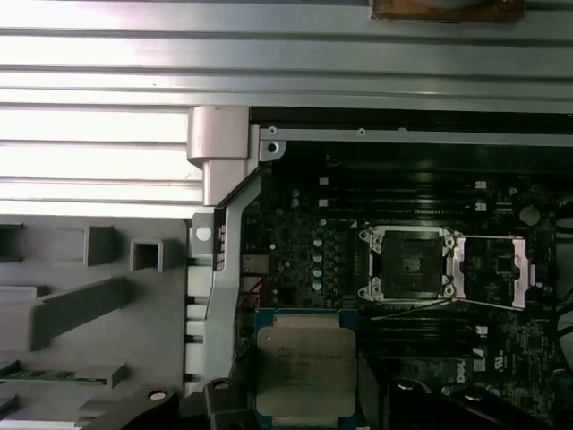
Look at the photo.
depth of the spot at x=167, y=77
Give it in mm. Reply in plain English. The depth is 373 millimeters.
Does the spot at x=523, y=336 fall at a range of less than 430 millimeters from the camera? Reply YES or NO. YES
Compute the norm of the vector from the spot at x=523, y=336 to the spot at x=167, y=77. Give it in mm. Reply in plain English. Best guess: 443 millimeters.
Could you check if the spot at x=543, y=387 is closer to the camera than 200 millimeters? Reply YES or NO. NO
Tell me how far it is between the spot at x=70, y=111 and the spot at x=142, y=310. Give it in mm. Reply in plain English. Close to 223 millimeters.
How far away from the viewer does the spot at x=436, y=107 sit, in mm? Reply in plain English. The spot at x=436, y=107 sits about 369 millimeters away.
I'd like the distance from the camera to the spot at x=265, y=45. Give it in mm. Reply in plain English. 373 millimeters from the camera.
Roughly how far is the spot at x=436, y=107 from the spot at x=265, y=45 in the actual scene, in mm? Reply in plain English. I'd say 191 millimeters.
